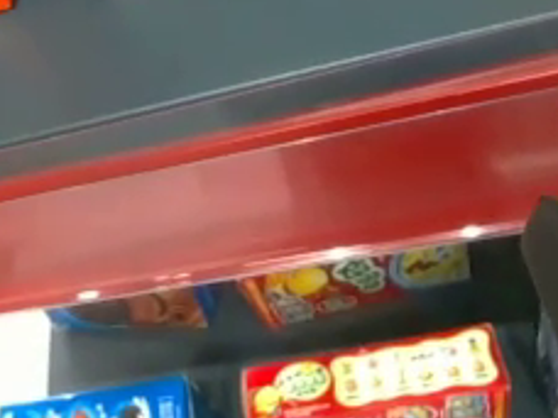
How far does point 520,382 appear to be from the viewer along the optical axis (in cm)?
53.2

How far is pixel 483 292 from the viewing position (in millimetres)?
565

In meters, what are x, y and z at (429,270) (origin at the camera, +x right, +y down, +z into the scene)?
(0.098, 0.041, 0.559)

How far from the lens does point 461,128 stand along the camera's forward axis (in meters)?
0.190

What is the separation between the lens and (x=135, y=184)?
0.193m

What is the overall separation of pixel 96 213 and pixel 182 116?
3.2 cm

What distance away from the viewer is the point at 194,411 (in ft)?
1.597

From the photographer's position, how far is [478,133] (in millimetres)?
190

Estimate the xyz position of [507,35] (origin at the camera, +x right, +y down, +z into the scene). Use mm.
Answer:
(49, -38, 190)

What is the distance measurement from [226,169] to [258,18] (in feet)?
0.133

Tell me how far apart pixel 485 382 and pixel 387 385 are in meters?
0.053

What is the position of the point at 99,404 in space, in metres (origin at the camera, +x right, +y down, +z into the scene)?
(-0.114, 0.123, 0.489)

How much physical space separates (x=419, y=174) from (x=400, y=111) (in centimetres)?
1.7

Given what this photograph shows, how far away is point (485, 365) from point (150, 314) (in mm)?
244

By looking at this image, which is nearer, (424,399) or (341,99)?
(341,99)

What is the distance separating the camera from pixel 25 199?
193 mm

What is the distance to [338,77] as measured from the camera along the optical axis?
0.624 feet

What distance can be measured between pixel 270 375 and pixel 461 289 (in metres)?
0.157

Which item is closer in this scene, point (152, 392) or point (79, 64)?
point (79, 64)

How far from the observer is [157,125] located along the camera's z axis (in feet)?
0.640
